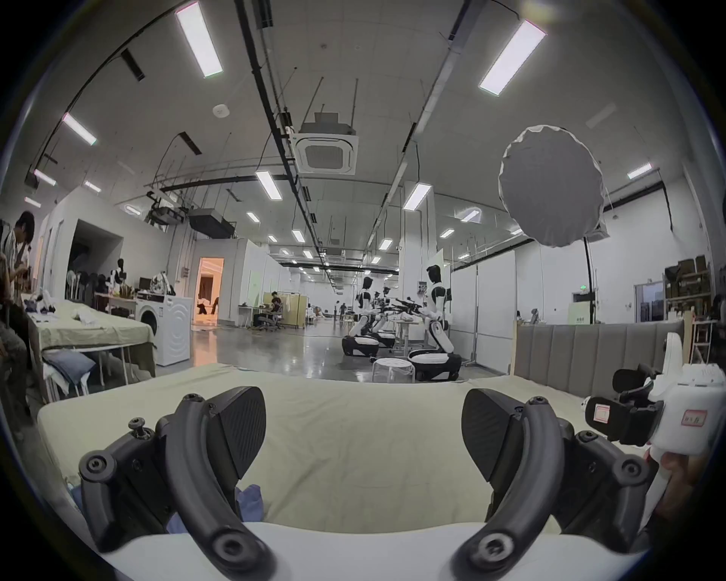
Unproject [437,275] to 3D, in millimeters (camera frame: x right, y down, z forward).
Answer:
(1038, -220, 2879)

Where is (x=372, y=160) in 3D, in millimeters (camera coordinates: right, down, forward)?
(268, -3874, 5615)

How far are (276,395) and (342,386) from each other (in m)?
0.358

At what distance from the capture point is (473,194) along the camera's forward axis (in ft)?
21.851

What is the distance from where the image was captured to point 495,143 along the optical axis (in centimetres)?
401.5

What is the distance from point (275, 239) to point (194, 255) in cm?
351.6

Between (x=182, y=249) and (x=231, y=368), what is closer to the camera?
(x=231, y=368)

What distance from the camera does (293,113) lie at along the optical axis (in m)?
3.802

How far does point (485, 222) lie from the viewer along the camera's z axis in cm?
787.1

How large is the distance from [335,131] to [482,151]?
432.7 centimetres

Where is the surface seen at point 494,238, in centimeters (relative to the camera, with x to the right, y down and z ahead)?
(629.9, -253.3, 887.3)

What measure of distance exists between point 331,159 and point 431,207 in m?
4.722

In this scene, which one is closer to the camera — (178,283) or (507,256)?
(507,256)

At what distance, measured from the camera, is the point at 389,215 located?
25.438ft

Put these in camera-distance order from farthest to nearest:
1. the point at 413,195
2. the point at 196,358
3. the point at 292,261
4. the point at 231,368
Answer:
the point at 292,261
the point at 413,195
the point at 196,358
the point at 231,368

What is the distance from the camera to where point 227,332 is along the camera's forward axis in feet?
17.938

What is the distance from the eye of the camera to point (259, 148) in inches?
187.24

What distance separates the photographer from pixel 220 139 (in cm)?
412.1

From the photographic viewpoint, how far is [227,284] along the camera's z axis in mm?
6599

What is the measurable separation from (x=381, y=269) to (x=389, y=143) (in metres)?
5.051

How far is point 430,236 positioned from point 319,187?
14.267ft

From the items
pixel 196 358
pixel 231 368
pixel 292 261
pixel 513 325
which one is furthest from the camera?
pixel 292 261

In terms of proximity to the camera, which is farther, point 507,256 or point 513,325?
point 507,256
